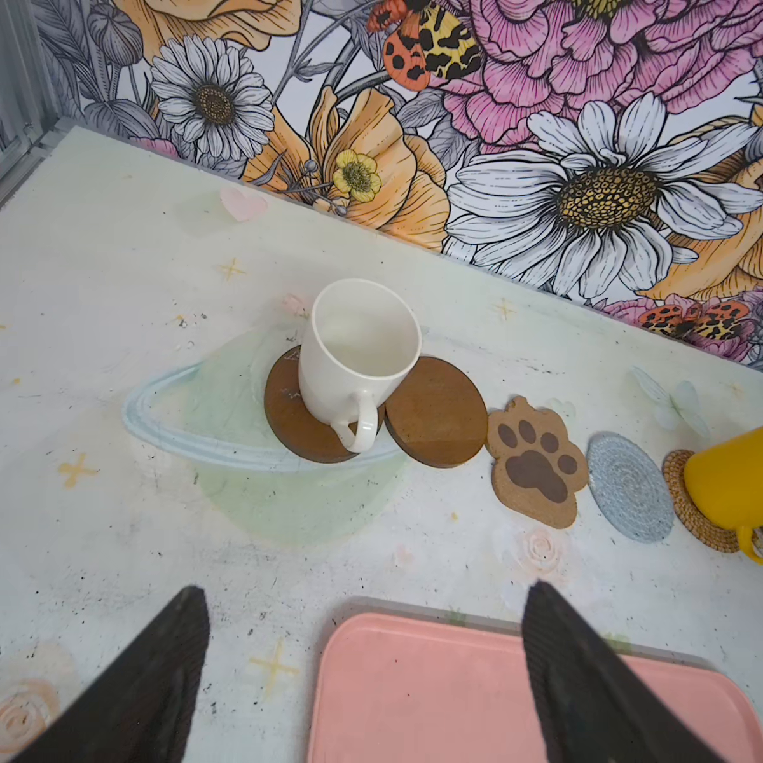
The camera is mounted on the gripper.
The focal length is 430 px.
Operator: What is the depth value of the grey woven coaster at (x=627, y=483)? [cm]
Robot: 45.4cm
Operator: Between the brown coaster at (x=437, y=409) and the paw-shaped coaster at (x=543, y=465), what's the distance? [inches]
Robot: 4.8in
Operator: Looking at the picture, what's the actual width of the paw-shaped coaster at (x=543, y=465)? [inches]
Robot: 4.5in
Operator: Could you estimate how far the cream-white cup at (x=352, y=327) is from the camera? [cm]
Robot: 34.8cm
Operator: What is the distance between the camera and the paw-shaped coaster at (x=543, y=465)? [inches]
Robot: 16.9in
